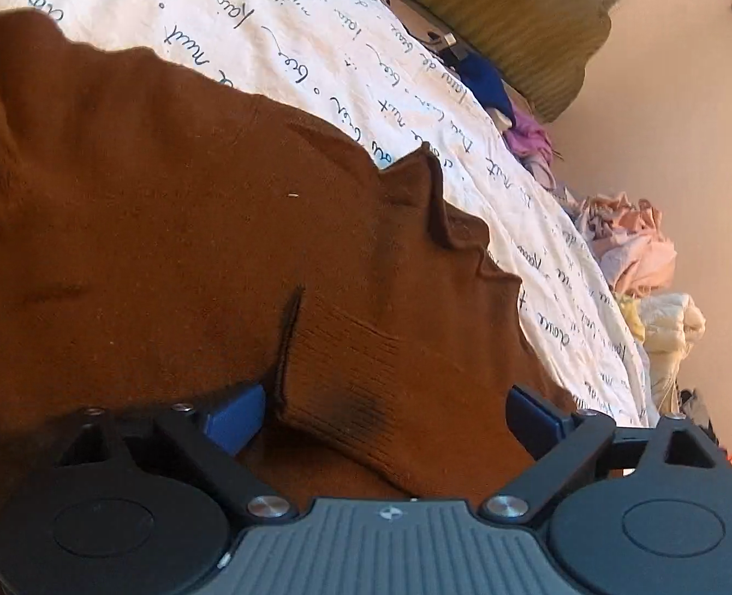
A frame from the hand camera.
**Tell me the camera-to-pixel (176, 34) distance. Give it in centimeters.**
17.0

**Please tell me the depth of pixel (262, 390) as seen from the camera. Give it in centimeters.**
13.2

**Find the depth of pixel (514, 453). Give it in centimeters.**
22.5

